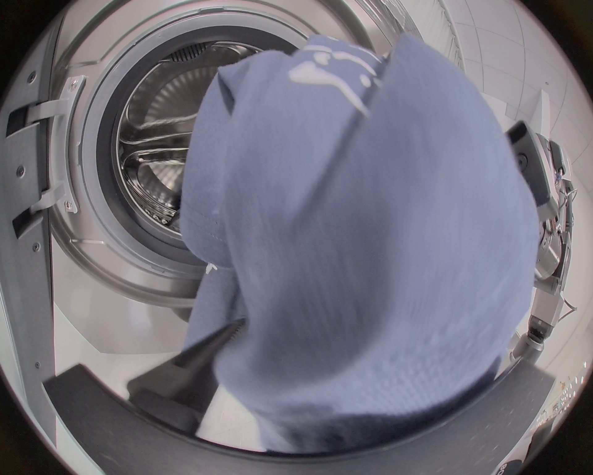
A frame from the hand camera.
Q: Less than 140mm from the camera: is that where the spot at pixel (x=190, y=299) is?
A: Nope.
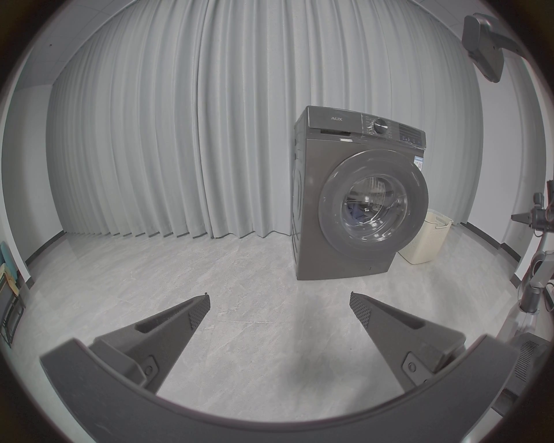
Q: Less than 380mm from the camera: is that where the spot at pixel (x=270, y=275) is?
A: Nope.
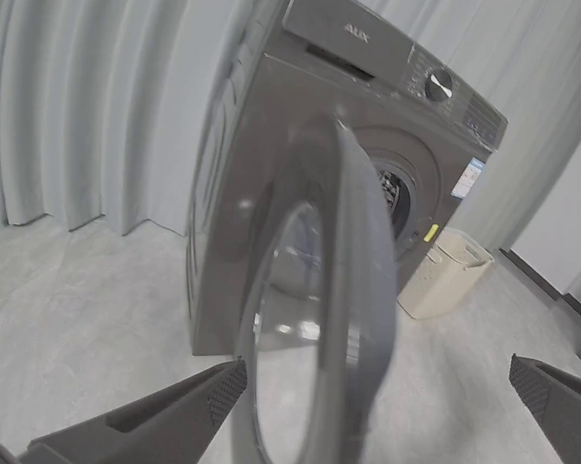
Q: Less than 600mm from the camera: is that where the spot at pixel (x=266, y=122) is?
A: Yep.
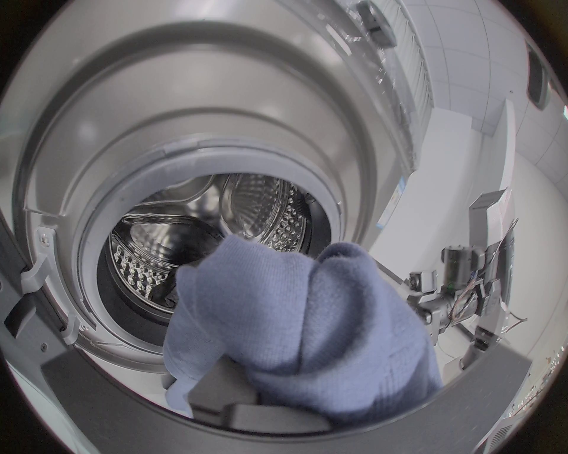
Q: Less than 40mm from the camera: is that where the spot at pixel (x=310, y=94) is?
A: Nope.
